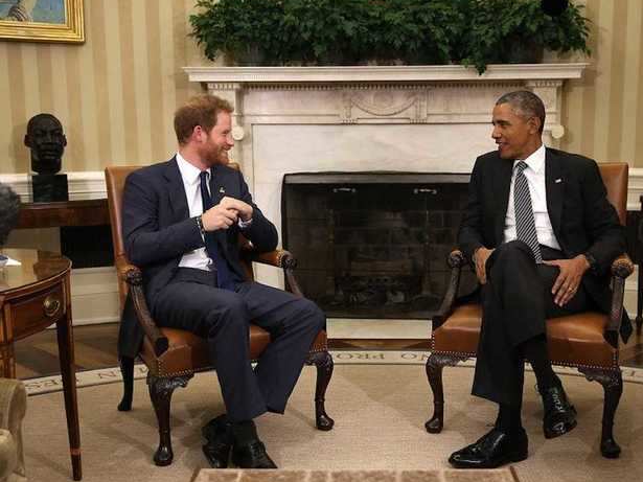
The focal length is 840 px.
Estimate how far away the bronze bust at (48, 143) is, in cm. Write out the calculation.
Endpoints: (45, 112), (45, 174)
Actual span ≈ 37.7 cm
Apparent span = 174 − 112 = 62 px
Distance from the camera = focal length × actual span / apparent span = 840 × 37.7 / 62 = 510.8 cm
